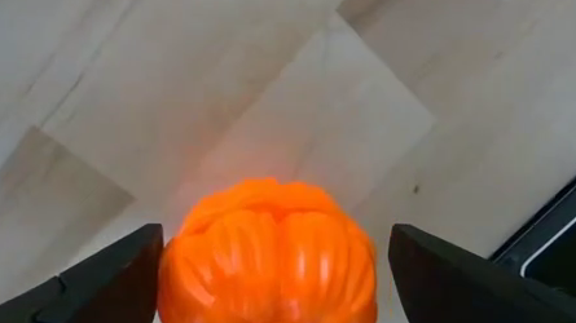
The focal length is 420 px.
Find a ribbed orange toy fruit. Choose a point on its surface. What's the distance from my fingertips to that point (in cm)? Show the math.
Where the fingertips would meet: pixel (287, 246), depth ≈ 11.0 cm
Ribbed orange toy fruit: pixel (268, 279), depth ≈ 8.5 cm
Ahead = object depth - fingertip depth = 8.5 - 11.0 = -2.5 cm
Right of the fingertips ≈ -0.6 cm
Down from the fingertips ≈ 0.3 cm
Total distance = √(ahead² + right² + down²) = √((-2.5)² + (-0.6)² + 0.3²) = 2.6 cm
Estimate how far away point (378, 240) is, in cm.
12.7
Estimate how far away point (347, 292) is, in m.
0.088
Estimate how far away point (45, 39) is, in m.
0.095
